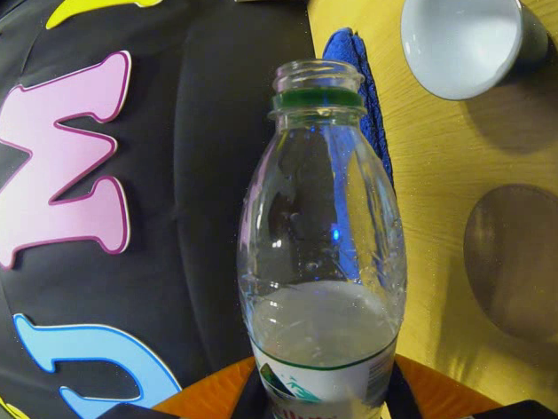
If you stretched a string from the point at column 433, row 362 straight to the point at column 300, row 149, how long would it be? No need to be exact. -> approximately 0.25 m
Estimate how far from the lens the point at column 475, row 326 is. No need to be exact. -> approximately 0.14 m
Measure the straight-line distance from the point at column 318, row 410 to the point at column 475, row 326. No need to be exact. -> approximately 0.13 m
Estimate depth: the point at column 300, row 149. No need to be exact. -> approximately 0.08 m
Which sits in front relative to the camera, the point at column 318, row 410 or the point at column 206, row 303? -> the point at column 318, row 410
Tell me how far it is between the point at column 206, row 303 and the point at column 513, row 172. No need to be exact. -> approximately 0.40 m
